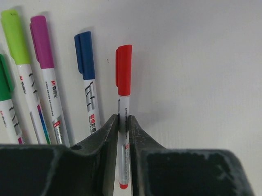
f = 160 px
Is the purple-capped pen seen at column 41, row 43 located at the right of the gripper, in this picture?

no

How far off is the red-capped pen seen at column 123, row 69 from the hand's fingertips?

5.1 cm

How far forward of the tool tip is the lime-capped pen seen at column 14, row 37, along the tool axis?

3.7 cm

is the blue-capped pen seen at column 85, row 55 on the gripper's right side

no

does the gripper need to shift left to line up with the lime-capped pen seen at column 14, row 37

yes

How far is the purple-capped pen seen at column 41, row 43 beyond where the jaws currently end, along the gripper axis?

3.7 cm

